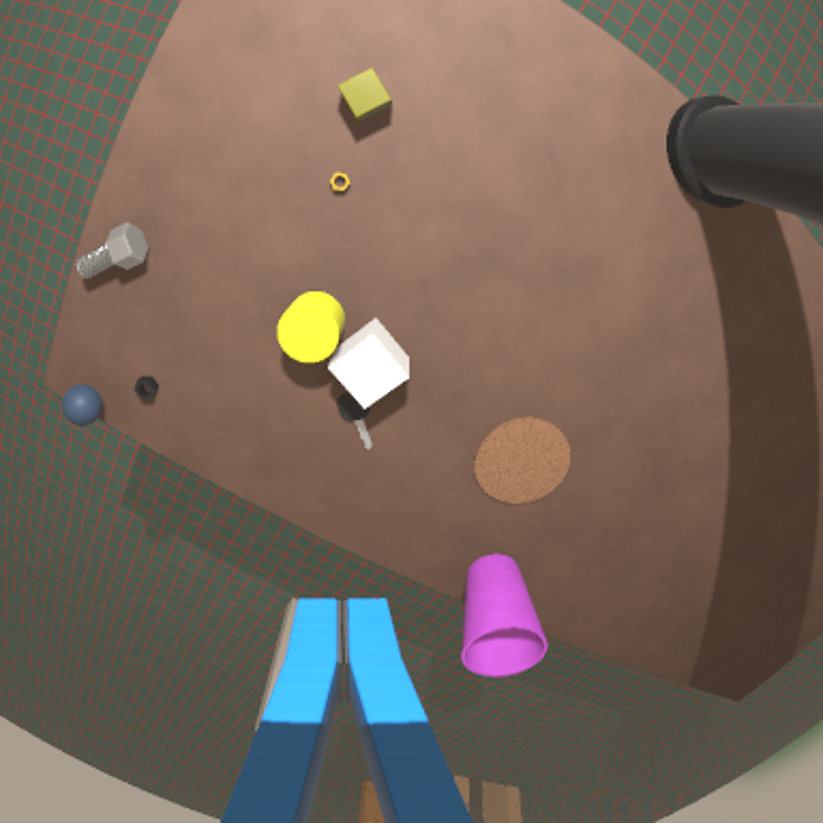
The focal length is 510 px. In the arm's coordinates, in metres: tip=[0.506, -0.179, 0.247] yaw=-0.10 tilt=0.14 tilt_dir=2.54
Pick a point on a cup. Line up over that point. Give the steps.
Cup: pixel (500, 609)
Spot straight below the gripper: (388, 297)
Gap right in the image ≈ 0.111 m
Gap up in the image ≈ -0.247 m
Image right, in the arm's axes = (cos(yaw), sin(yaw)) = (cos(-0.10), sin(-0.10)) = (0.995, -0.100)
Image up, in the arm's axes = (-sin(yaw), cos(yaw)) = (0.100, 0.995)
Move = gap right * image right + gap up * image up = 0.111 * (0.995, -0.100) + (-0.247) * (0.100, 0.995) = (0.086, -0.257) m
Goal = tip + move = (0.506, -0.179) + (0.086, -0.257) = (0.592, -0.436) m
Distance to move = sqrt(0.086^2 + (-0.257)^2) = 0.271 m
Lined up to begin with (within 0.02 m)? 0.271 >= 0.02, so no
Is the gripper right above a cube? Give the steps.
Cube: pixel (369, 363)
Spot straight below the gripper: (388, 297)
Gap right in the image ≈ -0.011 m
Gap up in the image ≈ -0.038 m
Image right, in the arm's axes = (cos(yaw), sin(yaw)) = (cos(-0.10), sin(-0.10)) = (0.995, -0.100)
Image up, in the arm's axes = (-sin(yaw), cos(yaw)) = (0.100, 0.995)
Move = gap right * image right + gap up * image up = -0.011 * (0.995, -0.100) + (-0.038) * (0.100, 0.995) = (-0.015, -0.037) m
Goal = tip + move = (0.506, -0.179) + (-0.015, -0.037) = (0.491, -0.216) m
Distance to move = sqrt((-0.015)^2 + (-0.037)^2) = 0.040 m
Lined up (within 0.02 m)? 0.040 >= 0.02, so no
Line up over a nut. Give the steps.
Nut: pixel (151, 384)
Spot straight below the gripper: (388, 297)
Gap right in the image ≈ -0.207 m
Gap up in the image ≈ -0.077 m
Image right, in the arm's axes = (cos(yaw), sin(yaw)) = (cos(-0.10), sin(-0.10)) = (0.995, -0.100)
Image up, in the arm's axes = (-sin(yaw), cos(yaw)) = (0.100, 0.995)
Move = gap right * image right + gap up * image up = -0.207 * (0.995, -0.100) + (-0.077) * (0.100, 0.995) = (-0.214, -0.056) m
Goal = tip + move = (0.506, -0.179) + (-0.214, -0.056) = (0.292, -0.235) m
Distance to move = sqrt((-0.214)^2 + (-0.056)^2) = 0.221 m
Lined up to begin with (within 0.02 m)? 0.221 >= 0.02, so no
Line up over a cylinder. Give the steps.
Cylinder: pixel (311, 326)
Spot straight below the gripper: (388, 297)
Gap right in the image ≈ -0.053 m
Gap up in the image ≈ -0.012 m
Image right, in the arm's axes = (cos(yaw), sin(yaw)) = (cos(-0.10), sin(-0.10)) = (0.995, -0.100)
Image up, in the arm's axes = (-sin(yaw), cos(yaw)) = (0.100, 0.995)
Move = gap right * image right + gap up * image up = -0.053 * (0.995, -0.100) + (-0.012) * (0.100, 0.995) = (-0.054, -0.007) m
Goal = tip + move = (0.506, -0.179) + (-0.054, -0.007) = (0.452, -0.186) m
Distance to move = sqrt((-0.054)^2 + (-0.007)^2) = 0.054 m
Lined up to begin with (within 0.02 m)? 0.054 >= 0.02, so no
